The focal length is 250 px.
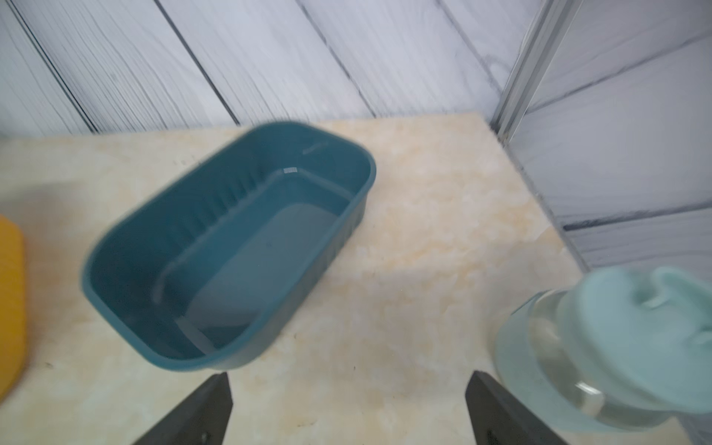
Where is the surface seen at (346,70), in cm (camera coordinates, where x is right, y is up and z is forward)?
(-0.6, 22.3, 36.4)

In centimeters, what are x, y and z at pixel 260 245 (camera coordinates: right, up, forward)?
(-9.5, -1.1, 26.1)

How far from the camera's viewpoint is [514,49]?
35.1 centimetres

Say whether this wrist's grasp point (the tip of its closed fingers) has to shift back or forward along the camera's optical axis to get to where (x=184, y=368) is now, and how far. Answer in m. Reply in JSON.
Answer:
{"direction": "forward", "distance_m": 0.050}

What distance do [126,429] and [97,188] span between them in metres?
0.274

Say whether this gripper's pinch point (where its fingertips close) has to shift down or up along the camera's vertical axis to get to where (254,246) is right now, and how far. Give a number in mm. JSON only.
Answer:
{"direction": "up", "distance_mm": 39}

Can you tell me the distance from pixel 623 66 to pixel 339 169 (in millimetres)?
332

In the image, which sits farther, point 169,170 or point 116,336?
point 169,170

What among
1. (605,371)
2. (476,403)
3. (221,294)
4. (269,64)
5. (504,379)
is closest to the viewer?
(476,403)

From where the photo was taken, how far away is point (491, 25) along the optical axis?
33.3 cm

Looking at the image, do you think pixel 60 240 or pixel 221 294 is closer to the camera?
pixel 221 294

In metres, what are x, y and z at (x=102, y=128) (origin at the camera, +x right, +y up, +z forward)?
(-0.391, 0.155, 0.393)

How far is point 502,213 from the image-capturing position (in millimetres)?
287

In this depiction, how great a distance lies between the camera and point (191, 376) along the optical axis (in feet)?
0.635

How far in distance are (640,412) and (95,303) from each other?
1.013 ft

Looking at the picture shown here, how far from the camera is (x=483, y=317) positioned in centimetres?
22.1

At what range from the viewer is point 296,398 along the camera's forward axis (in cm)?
18.7

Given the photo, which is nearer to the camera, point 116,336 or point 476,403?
point 476,403

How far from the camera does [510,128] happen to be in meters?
0.384

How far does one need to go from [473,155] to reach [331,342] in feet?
0.966

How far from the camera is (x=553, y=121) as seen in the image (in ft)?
1.149

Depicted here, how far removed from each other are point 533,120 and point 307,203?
1.178 ft

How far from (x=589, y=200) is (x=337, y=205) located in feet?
1.005

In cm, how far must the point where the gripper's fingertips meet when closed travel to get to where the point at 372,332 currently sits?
12.3

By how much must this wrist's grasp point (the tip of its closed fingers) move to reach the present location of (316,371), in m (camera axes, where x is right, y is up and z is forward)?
(-0.028, -0.050, 0.102)

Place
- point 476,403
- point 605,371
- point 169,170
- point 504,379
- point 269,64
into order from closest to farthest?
point 476,403 < point 605,371 < point 504,379 < point 169,170 < point 269,64

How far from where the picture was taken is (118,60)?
1.124ft
